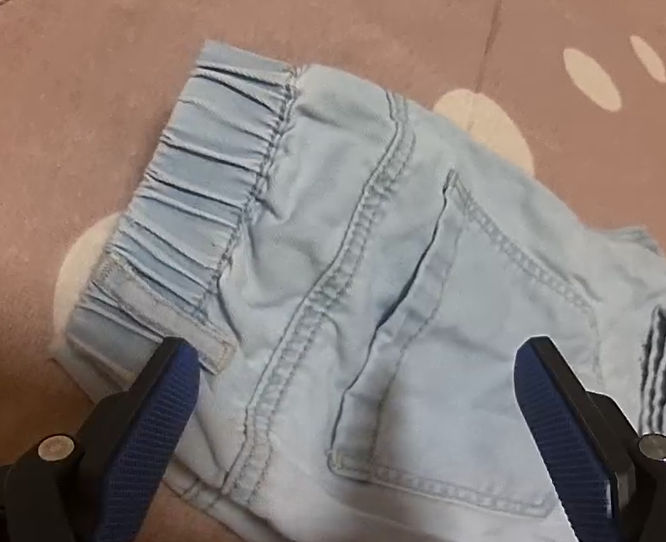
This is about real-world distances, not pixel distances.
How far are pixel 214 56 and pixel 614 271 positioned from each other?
21.8 centimetres

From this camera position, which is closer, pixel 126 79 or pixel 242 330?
pixel 242 330

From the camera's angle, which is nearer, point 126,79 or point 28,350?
point 28,350

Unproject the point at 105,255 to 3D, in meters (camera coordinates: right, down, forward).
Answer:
(-0.058, -0.003, 0.124)

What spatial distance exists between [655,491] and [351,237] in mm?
109

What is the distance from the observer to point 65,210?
149 millimetres

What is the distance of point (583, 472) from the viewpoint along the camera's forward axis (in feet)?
0.26

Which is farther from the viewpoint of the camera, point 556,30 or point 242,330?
point 556,30

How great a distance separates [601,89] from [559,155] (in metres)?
0.13

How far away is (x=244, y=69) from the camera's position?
0.450 ft

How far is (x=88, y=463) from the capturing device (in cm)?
7.3

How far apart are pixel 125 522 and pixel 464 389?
13.0cm

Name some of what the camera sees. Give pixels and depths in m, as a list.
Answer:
- pale blue pants (406,296): 0.166 m

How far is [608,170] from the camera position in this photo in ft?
1.01

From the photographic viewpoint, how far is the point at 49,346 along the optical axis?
135 millimetres

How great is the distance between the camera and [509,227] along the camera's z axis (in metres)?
0.20

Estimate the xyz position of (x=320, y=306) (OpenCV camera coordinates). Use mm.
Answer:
(-3, 10, 148)

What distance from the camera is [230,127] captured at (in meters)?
0.14
